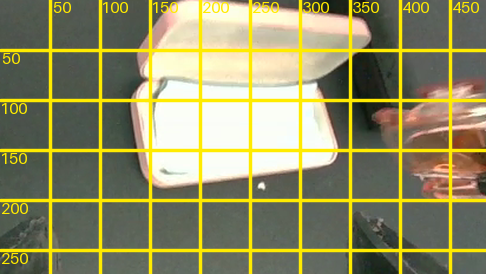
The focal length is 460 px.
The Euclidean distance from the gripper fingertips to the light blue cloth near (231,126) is 242 millimetres.
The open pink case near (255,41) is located 224 millimetres from the end effector's fingertips.
